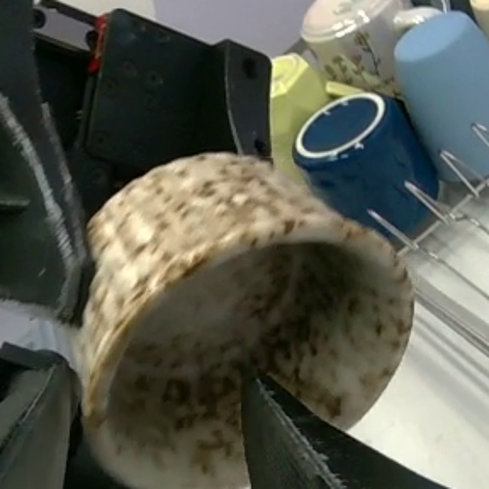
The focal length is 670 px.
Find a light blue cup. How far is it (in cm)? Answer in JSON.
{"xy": [455, 84], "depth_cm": 45.5}
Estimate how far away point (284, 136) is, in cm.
54.2
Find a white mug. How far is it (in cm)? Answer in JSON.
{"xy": [354, 24], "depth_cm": 52.4}
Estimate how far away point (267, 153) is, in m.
0.214
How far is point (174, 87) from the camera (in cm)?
22.4
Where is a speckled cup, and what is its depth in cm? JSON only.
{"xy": [240, 247], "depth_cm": 11.1}
